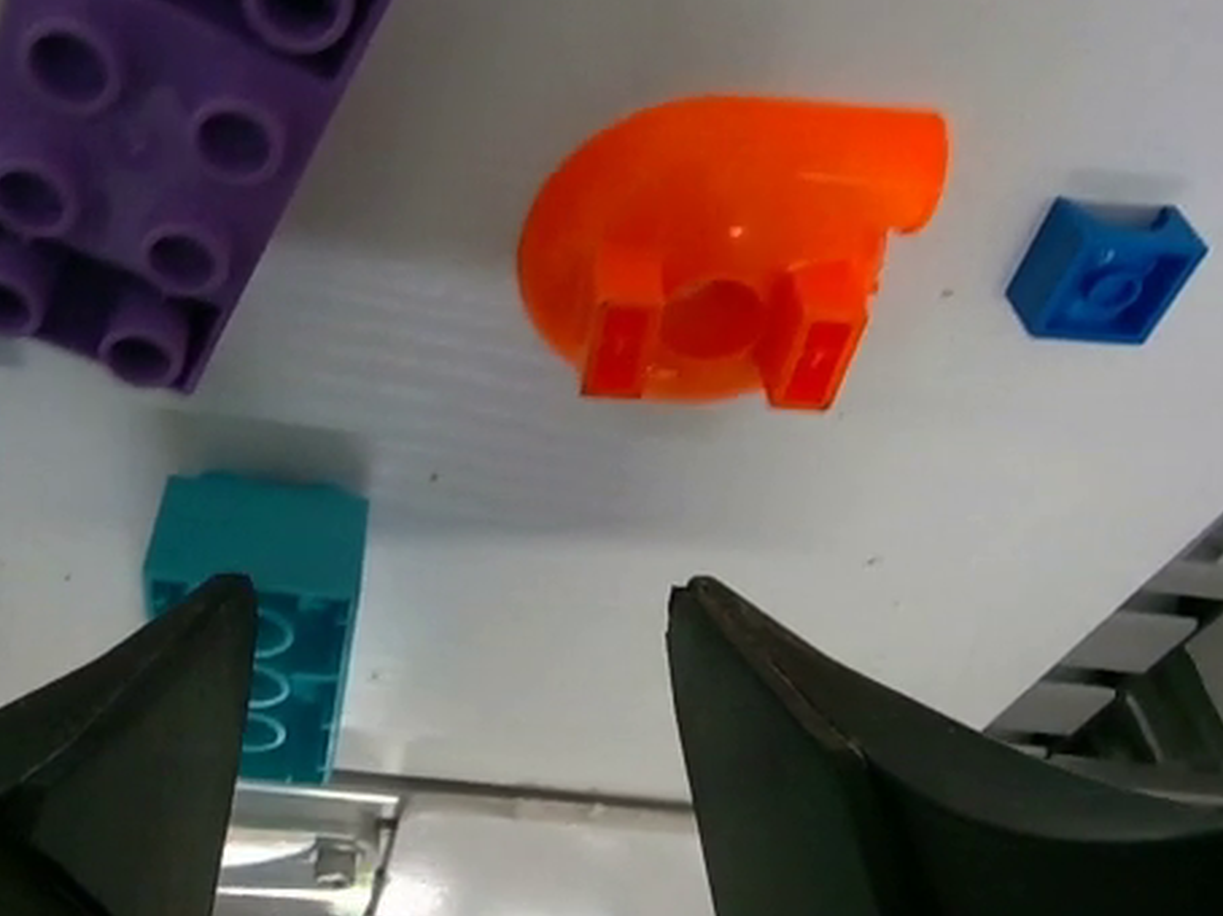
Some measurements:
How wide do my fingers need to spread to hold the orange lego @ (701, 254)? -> 4.4 cm
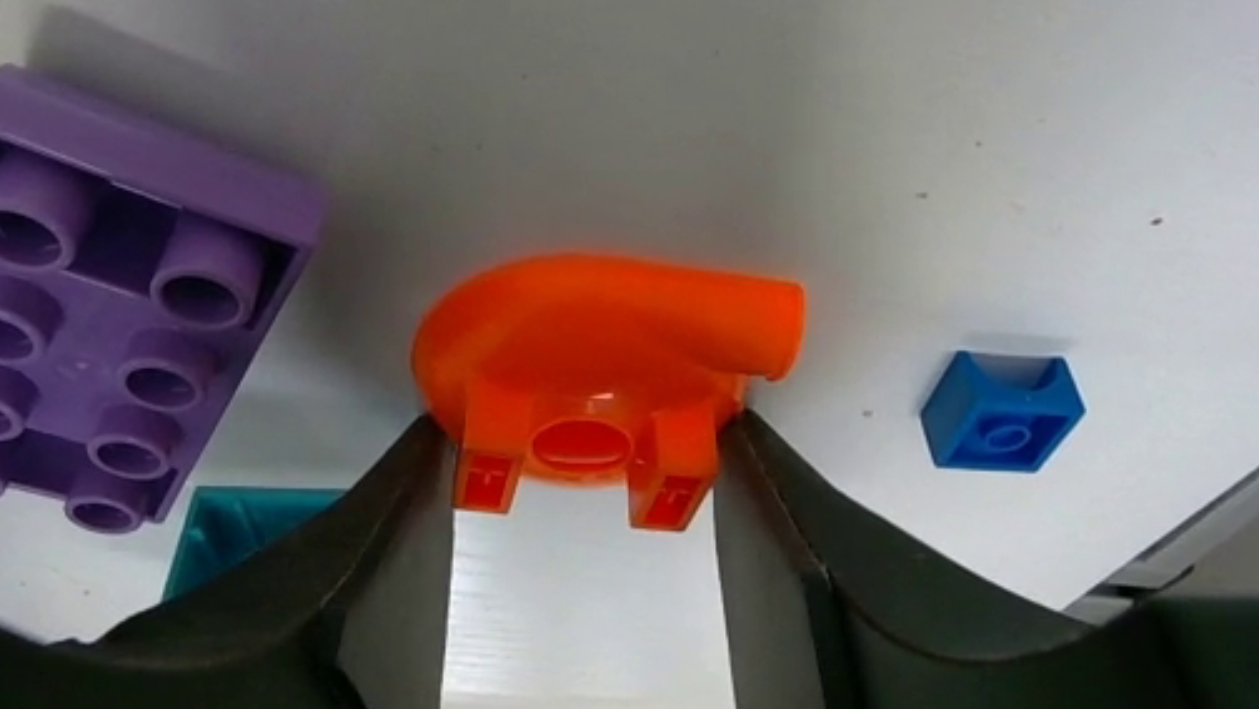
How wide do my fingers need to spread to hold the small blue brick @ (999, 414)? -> 2.0 cm
